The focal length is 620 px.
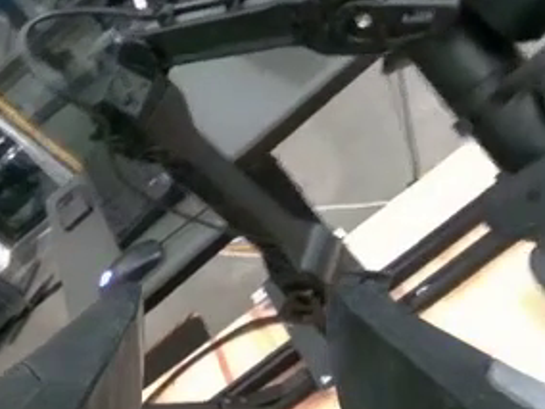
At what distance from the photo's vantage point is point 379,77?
108.56 inches

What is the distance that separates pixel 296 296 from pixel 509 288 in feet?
0.733

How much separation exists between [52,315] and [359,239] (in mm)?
2446

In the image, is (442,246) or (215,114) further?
(215,114)

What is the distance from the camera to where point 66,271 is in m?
1.125

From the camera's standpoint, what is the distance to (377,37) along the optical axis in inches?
17.00

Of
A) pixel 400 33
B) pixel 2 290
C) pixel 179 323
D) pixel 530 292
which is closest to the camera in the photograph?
pixel 400 33

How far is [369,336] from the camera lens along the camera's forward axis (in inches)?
3.51

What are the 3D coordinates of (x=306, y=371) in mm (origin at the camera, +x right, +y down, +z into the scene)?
(37, 197, 748)

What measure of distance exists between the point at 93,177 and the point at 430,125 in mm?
1352

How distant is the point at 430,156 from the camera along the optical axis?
217.1 centimetres

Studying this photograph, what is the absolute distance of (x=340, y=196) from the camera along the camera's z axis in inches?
91.19

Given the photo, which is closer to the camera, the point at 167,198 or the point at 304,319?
the point at 304,319

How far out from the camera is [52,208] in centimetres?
138.8

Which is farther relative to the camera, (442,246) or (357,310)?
(442,246)

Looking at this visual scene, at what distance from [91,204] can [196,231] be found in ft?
1.212

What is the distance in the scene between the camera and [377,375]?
0.087m

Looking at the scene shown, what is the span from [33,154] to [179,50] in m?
3.151

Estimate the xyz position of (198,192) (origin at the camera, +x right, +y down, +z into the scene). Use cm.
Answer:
(-7.2, -1.1, 59.6)

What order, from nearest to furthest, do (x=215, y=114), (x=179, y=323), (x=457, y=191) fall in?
(x=457, y=191) < (x=215, y=114) < (x=179, y=323)

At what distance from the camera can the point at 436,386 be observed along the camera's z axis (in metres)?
0.073

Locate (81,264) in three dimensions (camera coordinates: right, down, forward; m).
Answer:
(-0.351, 0.109, 1.111)

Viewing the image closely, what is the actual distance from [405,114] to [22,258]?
2251mm
